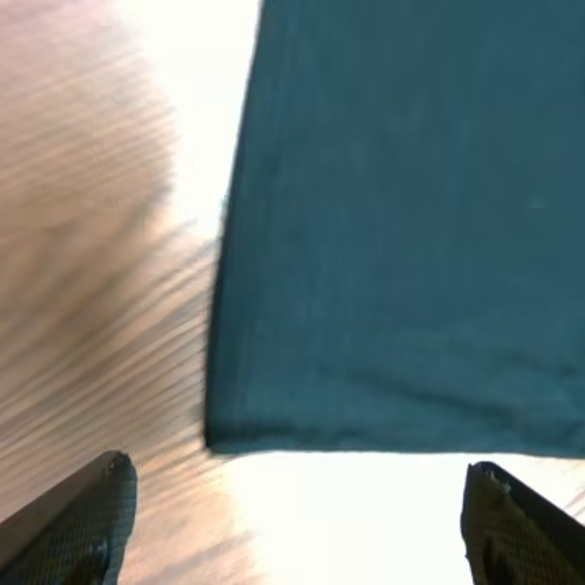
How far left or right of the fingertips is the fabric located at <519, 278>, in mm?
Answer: right: 124 mm
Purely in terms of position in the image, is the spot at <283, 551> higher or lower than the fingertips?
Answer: lower
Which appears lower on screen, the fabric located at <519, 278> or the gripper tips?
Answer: the gripper tips
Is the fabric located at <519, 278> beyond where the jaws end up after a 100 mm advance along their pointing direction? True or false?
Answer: true
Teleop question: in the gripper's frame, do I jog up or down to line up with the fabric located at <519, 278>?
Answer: down
